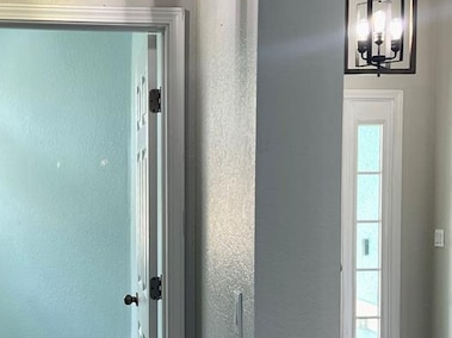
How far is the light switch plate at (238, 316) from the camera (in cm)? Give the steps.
Opposite edges: (238, 290), (238, 336)
True size ~ 12.6 cm
Apparent size = 336 - 290 = 46 px
Focal length ~ 700 px
Depth = focal length * true size / apparent size = 700 * 12.6 / 46 = 191.7 cm
